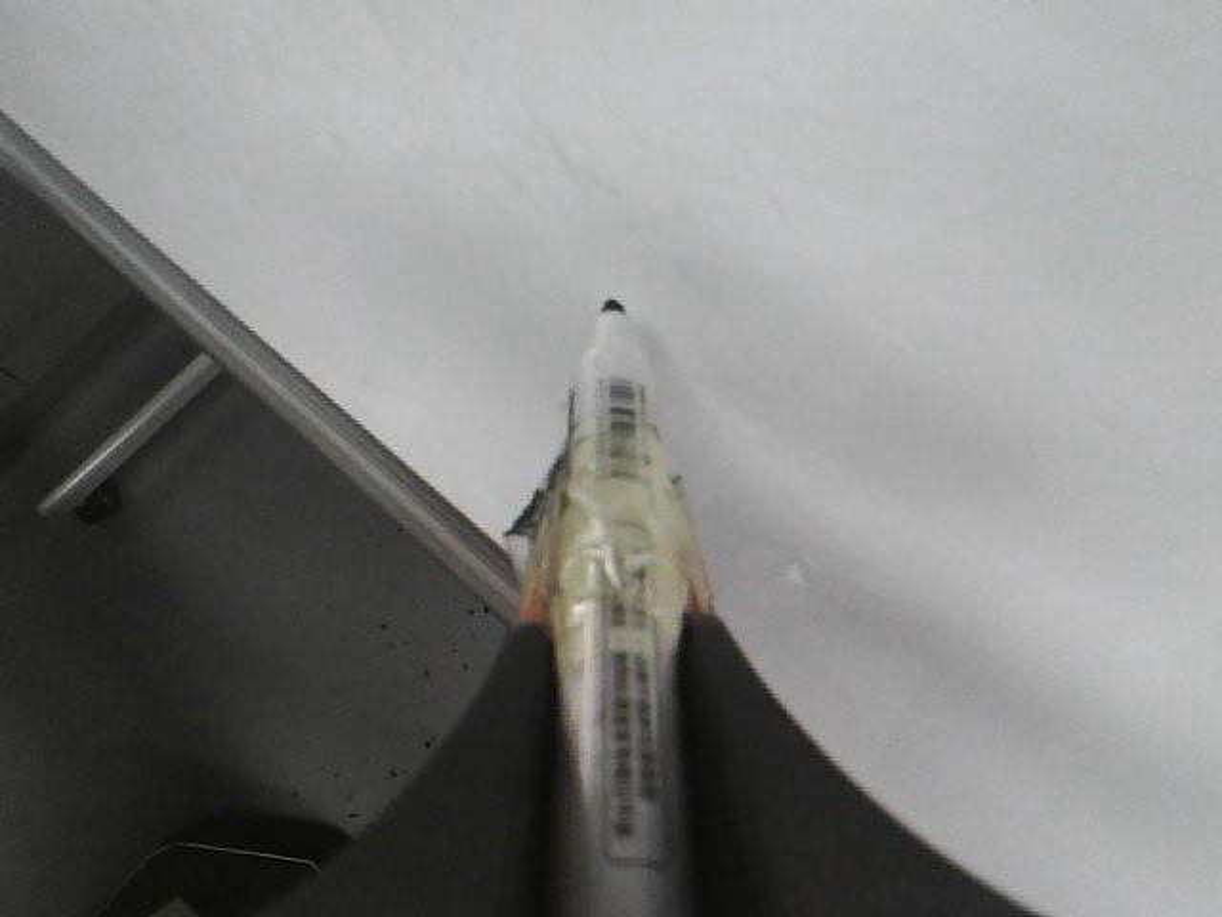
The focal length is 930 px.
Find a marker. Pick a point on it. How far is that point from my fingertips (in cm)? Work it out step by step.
Where the fingertips would meet: at (624, 692), depth ≈ 11.7 cm
Marker: at (613, 574), depth ≈ 10.7 cm
Forward = object depth - fingertip depth = 10.7 - 11.7 = -1.0 cm
Right of the fingertips ≈ -0.1 cm
Down from the fingertips ≈ -1.6 cm
Straight-line distance = √(forward² + right² + down²) = √((-1.0)² + (-0.1)² + (-1.6)²) = 1.9 cm
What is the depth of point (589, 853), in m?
0.082
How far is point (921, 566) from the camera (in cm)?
17.9
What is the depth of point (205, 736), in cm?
107.2
